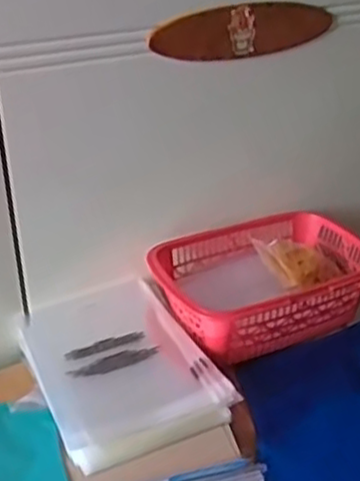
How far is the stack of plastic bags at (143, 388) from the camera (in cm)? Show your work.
Edges: (65, 450), (234, 385)
Physical size ≈ 15.8 cm
Size in the image = √((234 − 65)² + (450 − 385)²) = 181 px
Focal length ≈ 710 px
Distance = focal length × physical size ÷ size in the image = 710 × 15.8 ÷ 181 = 62.0 cm
